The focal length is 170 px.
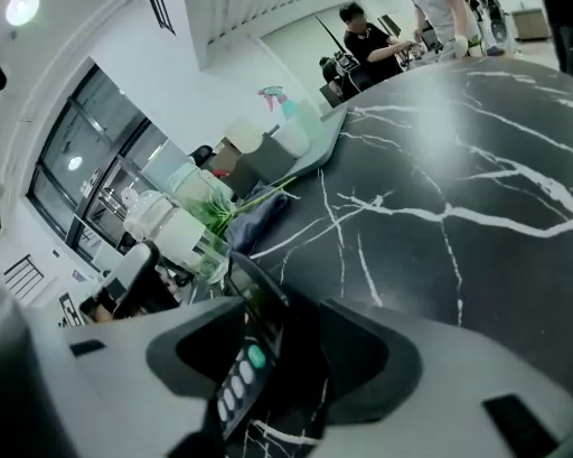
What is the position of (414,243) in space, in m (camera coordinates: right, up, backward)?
(0.088, -0.011, -0.101)

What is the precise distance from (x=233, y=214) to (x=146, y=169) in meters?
3.416

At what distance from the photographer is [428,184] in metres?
0.116

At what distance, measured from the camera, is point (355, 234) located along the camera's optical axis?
14.4 cm

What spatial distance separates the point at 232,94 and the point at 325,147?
293.4cm

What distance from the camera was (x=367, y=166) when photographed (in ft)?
0.620

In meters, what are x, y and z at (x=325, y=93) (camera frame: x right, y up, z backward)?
(0.712, 2.381, -2.428)

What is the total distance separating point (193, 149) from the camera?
2405mm

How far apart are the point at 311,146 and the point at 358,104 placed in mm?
184

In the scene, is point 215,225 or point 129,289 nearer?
point 129,289

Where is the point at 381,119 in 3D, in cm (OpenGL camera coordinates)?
(16.5, 18.5, -23.5)

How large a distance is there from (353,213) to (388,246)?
56 mm

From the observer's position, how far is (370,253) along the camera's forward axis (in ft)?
0.401

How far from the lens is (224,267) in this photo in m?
0.273

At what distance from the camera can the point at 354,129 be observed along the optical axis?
283 millimetres

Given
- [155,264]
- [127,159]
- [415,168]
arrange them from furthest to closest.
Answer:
[127,159]
[155,264]
[415,168]

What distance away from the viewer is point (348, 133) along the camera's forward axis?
0.945 ft

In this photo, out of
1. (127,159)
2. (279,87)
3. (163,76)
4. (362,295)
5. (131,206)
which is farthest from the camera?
(127,159)

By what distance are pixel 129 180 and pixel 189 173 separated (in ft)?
11.522

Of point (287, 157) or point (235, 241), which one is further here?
point (287, 157)

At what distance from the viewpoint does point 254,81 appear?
220.5 centimetres

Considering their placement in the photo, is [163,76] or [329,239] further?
[163,76]

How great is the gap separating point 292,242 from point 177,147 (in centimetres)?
331.2
